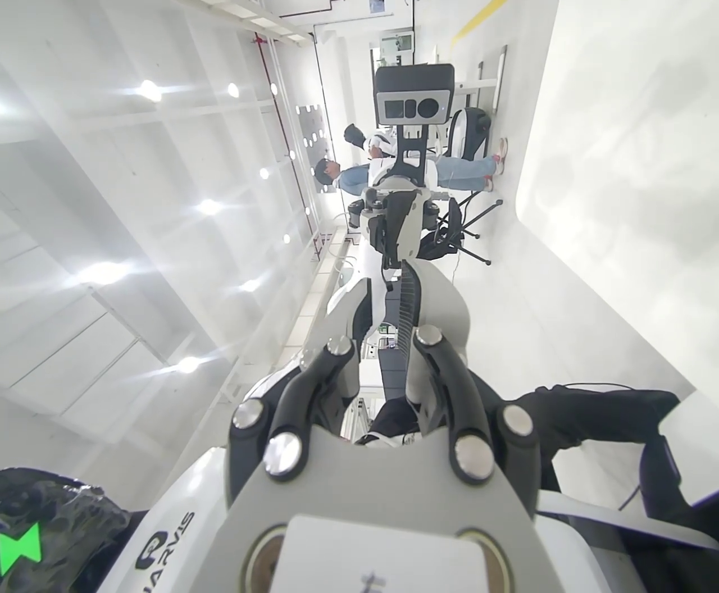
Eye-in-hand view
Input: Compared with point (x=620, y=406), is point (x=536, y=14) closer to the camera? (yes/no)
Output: No
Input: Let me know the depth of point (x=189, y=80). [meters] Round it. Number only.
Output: 3.9
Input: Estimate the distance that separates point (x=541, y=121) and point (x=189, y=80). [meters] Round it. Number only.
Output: 5.5
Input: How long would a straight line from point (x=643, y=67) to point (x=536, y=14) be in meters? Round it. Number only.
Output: 2.2
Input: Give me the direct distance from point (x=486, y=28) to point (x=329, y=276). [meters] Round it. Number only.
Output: 5.0
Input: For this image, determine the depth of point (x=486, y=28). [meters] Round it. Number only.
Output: 2.5
